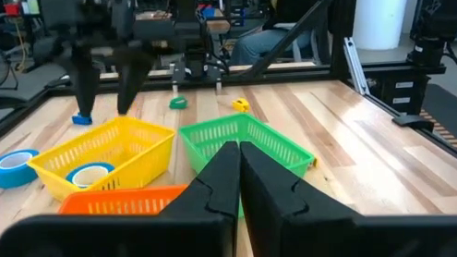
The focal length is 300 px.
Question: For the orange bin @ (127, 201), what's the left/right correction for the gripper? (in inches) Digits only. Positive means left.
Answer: 3.7

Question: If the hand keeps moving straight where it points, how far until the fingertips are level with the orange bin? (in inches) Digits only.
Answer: 5.6

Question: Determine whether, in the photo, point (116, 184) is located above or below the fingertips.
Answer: below

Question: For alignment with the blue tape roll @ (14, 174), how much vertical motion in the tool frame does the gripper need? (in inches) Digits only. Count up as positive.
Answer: -6.7

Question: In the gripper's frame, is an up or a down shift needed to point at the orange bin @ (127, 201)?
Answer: down

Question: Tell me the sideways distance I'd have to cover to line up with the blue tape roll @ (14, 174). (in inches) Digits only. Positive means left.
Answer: 10.8

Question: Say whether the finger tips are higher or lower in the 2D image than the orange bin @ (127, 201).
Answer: higher

